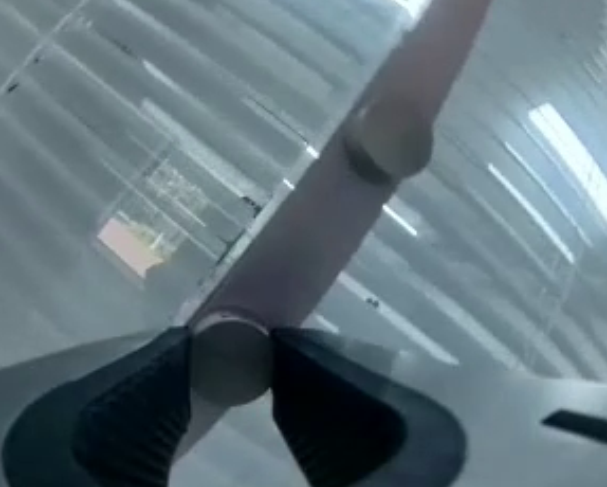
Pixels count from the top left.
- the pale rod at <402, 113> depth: 0.119 meters
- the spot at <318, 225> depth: 0.119 meters
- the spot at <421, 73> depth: 0.138 meters
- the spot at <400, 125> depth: 0.118 meters
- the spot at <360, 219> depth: 0.124 meters
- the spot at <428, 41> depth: 0.137 meters
